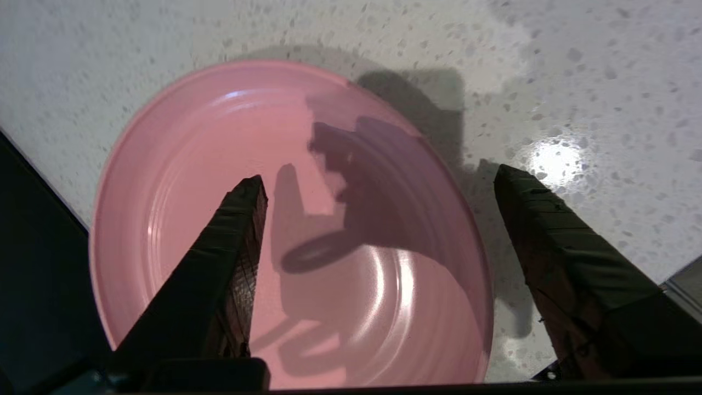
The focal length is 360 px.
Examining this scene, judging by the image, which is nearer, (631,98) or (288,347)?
(631,98)

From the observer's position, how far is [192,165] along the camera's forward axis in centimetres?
19.5

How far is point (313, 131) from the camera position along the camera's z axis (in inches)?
6.72

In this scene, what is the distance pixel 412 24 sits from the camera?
0.16m

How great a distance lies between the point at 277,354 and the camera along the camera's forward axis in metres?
0.20

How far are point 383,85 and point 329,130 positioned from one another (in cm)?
3.2

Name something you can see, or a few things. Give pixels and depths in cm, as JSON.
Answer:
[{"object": "pink plate", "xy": [181, 181], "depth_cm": 19.8}, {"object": "countertop", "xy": [576, 83], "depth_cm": 14.4}]

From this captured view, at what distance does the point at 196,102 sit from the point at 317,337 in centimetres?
13.7

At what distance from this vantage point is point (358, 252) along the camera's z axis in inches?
6.84

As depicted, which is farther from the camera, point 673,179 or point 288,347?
point 288,347

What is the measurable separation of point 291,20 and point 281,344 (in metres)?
0.17

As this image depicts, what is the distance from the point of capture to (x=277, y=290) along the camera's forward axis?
7.64 inches

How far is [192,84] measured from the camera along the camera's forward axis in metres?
0.17

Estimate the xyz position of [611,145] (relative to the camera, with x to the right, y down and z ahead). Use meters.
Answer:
(0.105, -0.023, 0.142)

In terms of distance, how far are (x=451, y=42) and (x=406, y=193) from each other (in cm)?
6.9

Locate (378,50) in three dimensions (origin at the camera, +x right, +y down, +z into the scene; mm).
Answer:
(13, -69, 162)

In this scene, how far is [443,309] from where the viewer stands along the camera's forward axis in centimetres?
16.0
